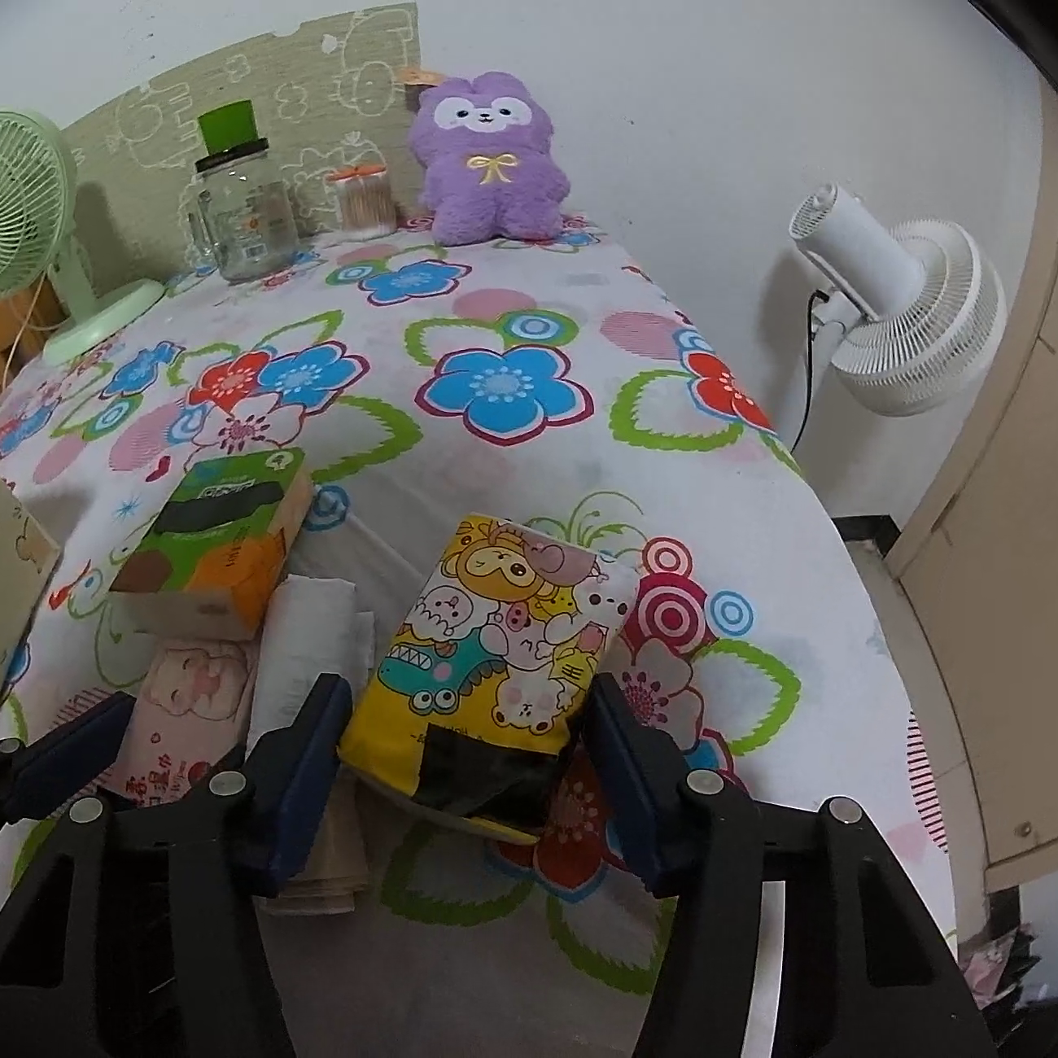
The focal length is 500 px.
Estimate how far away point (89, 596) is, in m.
0.171
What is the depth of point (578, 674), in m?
0.107
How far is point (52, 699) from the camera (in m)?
0.141
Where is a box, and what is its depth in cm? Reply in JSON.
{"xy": [204, 567], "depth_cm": 13.4}
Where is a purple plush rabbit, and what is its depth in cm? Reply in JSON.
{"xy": [479, 137], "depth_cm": 32.7}
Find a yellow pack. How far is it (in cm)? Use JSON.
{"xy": [461, 725], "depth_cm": 10.3}
